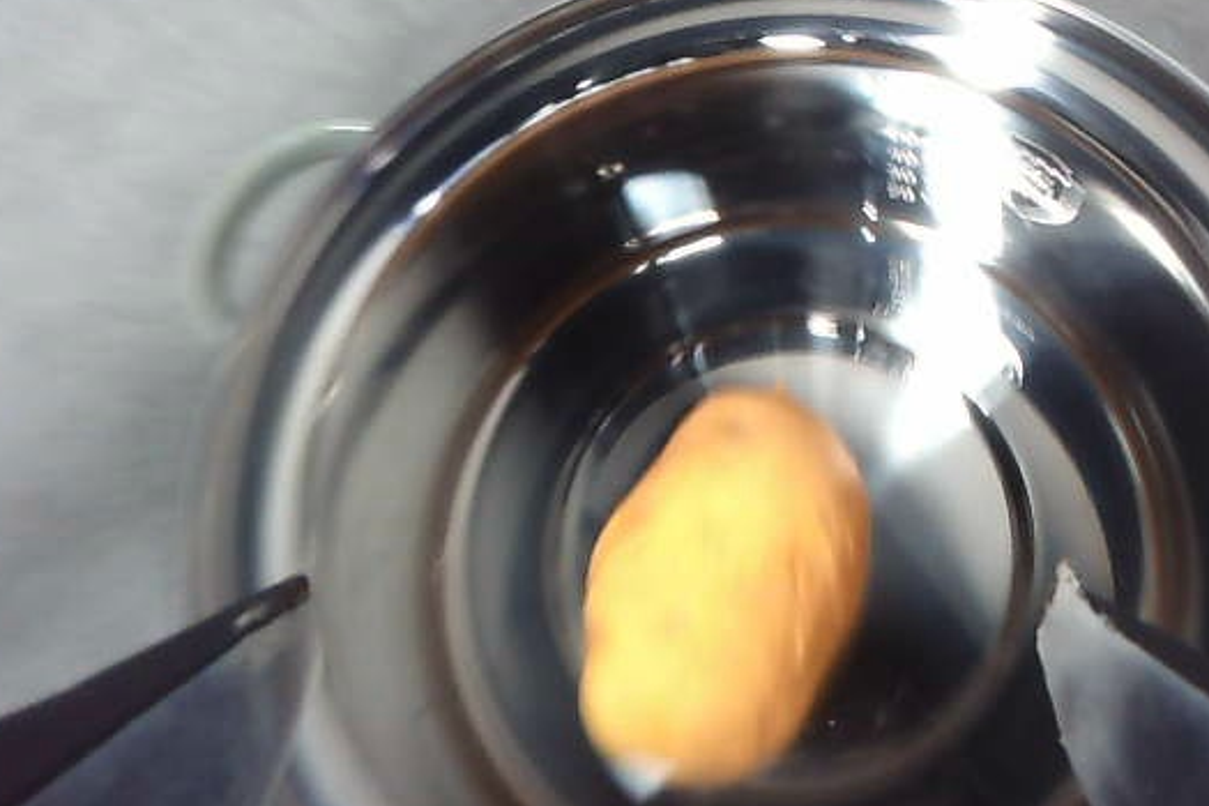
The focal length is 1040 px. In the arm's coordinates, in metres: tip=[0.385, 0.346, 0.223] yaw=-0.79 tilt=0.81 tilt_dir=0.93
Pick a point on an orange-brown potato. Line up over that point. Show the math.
Orange-brown potato: pixel (724, 581)
Spot straight below the gripper: (746, 712)
Gap right in the picture: about -0.004 m
Gap up in the picture: about 0.028 m
Picture right, in the arm's axes = (cos(yaw), sin(yaw)) = (cos(-0.79), sin(-0.79)) = (0.704, -0.710)
Picture up, in the arm's axes = (-sin(yaw), cos(yaw)) = (0.710, 0.704)
Move = gap right * picture right + gap up * picture up = -0.004 * (0.704, -0.710) + 0.028 * (0.710, 0.704) = (0.017, 0.023) m
New position = tip + move = (0.385, 0.346) + (0.017, 0.023) = (0.402, 0.369) m
Length of the move = sqrt(0.017^2 + 0.023^2) = 0.029 m
Lined up before the move (within 0.02 m)? 0.029 >= 0.02, so no
